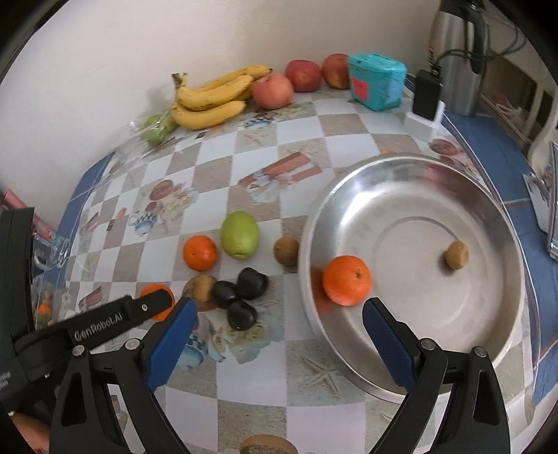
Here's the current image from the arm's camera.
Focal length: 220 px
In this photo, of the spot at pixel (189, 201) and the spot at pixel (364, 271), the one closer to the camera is the spot at pixel (364, 271).
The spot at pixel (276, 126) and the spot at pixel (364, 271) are 0.262m apart.
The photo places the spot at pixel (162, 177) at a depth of 0.324m.
